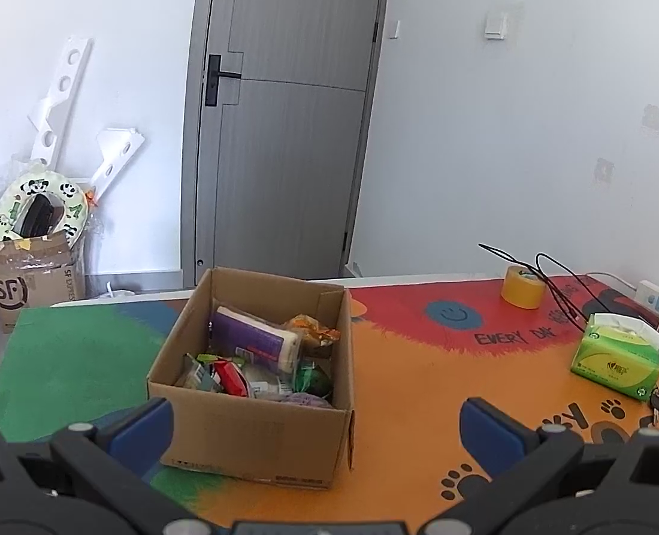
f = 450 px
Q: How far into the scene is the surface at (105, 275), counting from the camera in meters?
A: 1.96 metres.
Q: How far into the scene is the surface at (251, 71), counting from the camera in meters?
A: 1.84 metres.
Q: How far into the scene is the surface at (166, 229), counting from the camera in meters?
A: 2.00 metres.
